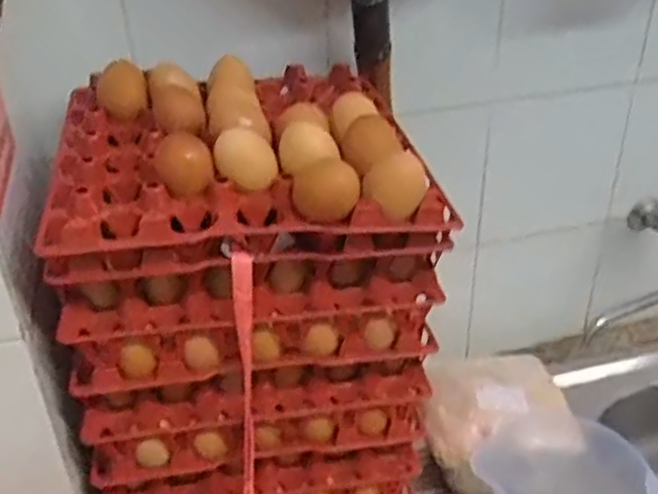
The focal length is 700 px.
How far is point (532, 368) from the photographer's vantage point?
887mm

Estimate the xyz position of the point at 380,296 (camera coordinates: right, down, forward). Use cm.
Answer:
(4.1, 3.9, 55.2)

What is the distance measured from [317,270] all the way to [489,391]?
39.1 cm

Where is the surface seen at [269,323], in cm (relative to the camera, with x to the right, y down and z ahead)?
(-4.5, 5.8, 52.7)

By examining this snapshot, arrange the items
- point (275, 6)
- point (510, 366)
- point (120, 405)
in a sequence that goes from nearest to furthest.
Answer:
point (120, 405) < point (275, 6) < point (510, 366)

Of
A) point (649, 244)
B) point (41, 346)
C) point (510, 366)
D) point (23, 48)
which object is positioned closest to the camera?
point (41, 346)

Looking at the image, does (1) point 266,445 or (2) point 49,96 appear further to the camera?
(2) point 49,96

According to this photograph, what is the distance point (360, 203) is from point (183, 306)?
0.519 ft

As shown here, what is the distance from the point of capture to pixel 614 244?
1.005 metres

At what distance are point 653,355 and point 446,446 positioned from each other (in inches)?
17.31

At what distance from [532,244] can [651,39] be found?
0.309m

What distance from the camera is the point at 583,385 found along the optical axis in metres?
1.049

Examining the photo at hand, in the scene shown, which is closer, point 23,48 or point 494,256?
point 23,48

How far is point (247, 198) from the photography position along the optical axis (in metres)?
0.506

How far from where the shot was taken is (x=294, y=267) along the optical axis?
0.532m

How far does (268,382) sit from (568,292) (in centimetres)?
62.8

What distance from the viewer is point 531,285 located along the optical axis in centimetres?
105.3

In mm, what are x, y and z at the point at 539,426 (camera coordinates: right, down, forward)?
(241, 206, 803)

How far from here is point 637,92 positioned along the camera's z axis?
1016 mm

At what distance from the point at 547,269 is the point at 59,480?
733 mm

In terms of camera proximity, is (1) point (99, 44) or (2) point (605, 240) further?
(2) point (605, 240)

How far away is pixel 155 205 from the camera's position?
48.9 centimetres

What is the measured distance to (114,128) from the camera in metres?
0.598
